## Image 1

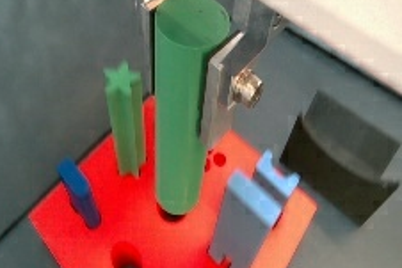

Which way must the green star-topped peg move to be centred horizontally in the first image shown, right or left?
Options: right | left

right

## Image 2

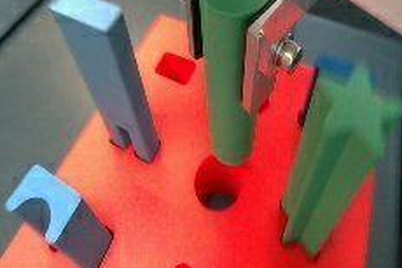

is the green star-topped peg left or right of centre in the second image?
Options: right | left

right

